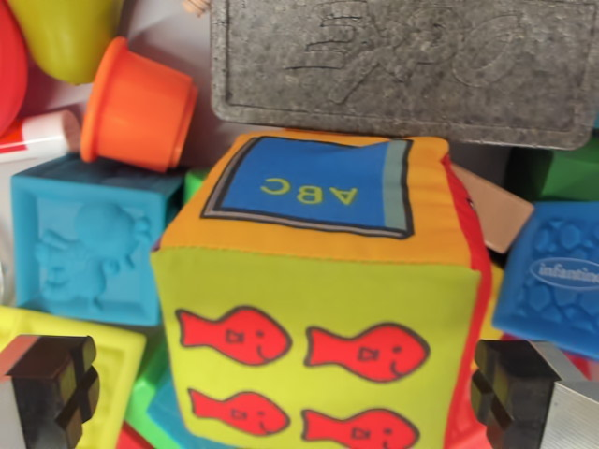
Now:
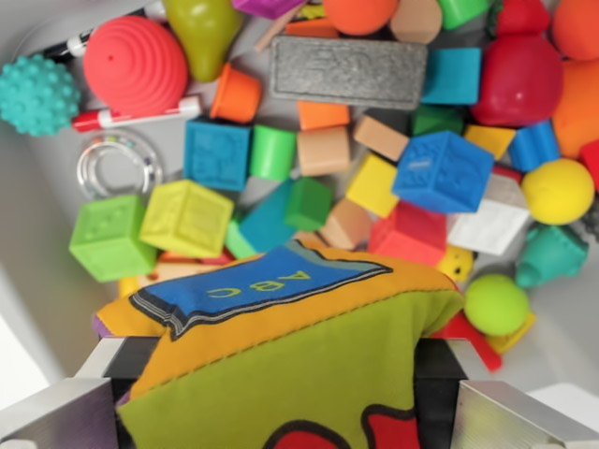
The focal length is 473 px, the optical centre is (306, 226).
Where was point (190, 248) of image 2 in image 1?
out of view
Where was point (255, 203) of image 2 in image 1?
hidden
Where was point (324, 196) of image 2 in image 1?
hidden
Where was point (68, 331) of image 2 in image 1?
out of view
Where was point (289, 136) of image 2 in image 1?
hidden
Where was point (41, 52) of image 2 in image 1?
out of view
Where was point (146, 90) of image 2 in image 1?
out of view
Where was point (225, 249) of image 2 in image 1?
[131, 428]
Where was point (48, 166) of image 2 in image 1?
out of view
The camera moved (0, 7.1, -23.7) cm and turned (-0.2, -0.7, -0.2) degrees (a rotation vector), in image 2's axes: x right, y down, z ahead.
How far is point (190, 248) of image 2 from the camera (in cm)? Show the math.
In image 1: out of view, so can't triangulate
Estimated depth ≈ 42.1 cm
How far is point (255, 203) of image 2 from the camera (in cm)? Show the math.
In image 1: hidden, so can't triangulate
Estimated depth ≈ 48.5 cm
